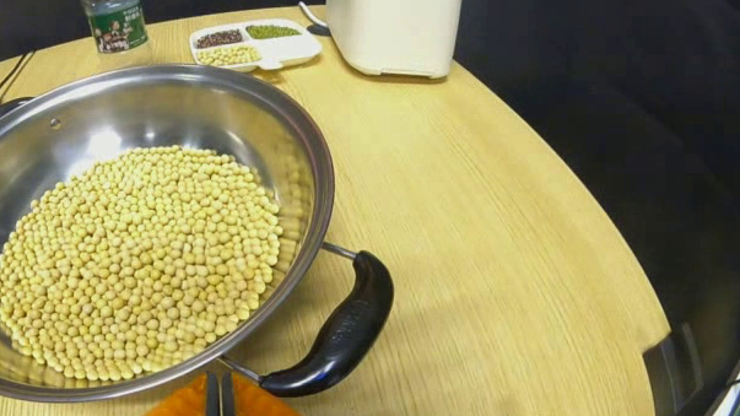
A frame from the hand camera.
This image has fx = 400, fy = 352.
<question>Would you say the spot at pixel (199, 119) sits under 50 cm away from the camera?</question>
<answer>yes</answer>
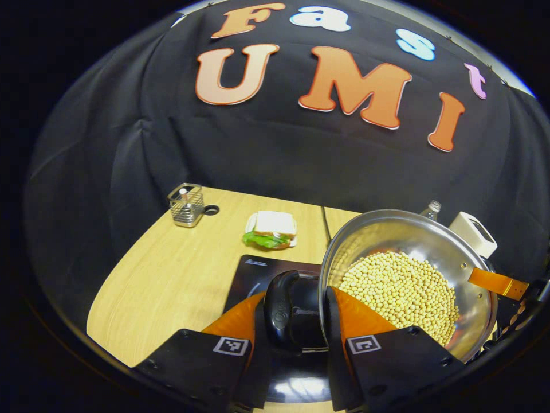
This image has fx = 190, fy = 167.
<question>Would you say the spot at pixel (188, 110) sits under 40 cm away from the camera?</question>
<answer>no</answer>
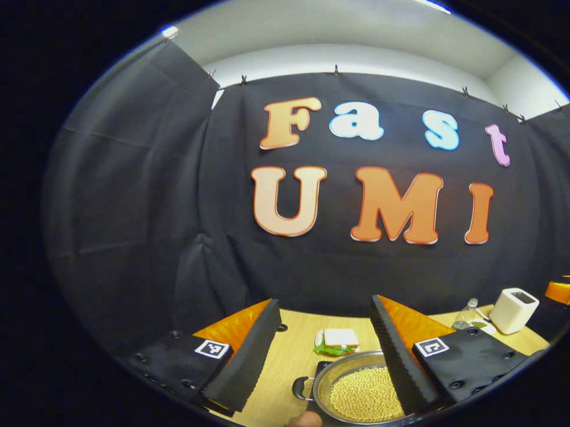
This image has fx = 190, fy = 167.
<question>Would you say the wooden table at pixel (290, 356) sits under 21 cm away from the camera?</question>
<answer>no</answer>
